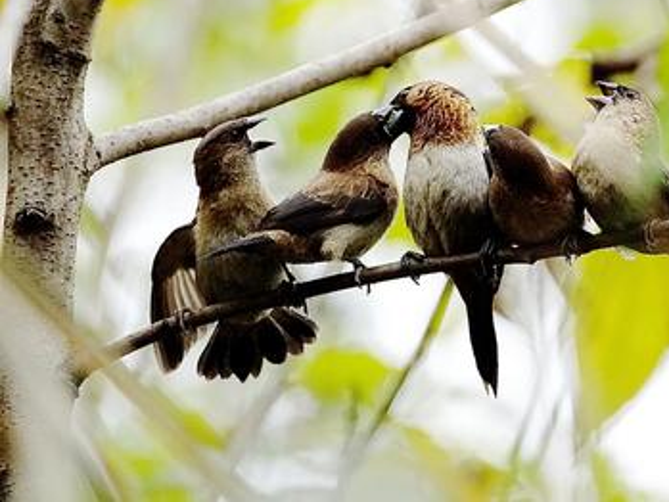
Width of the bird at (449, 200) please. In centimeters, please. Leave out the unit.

2.9

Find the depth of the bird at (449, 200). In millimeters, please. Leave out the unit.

695

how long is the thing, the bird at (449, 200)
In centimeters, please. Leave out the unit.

11.0

